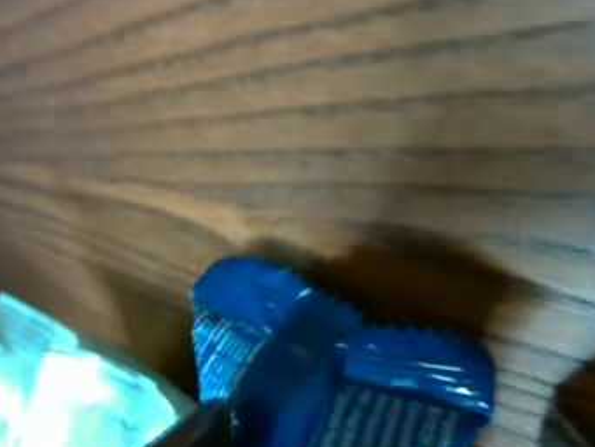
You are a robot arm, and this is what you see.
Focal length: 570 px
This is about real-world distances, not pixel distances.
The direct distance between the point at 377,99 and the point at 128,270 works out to 10.4 centimetres.
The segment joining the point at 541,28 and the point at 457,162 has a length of 2.3 centimetres.
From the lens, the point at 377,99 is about 8.6 centimetres away.
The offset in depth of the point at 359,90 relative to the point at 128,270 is -7.8 centimetres.
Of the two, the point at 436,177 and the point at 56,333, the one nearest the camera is the point at 436,177.
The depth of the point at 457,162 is 8.2 centimetres.
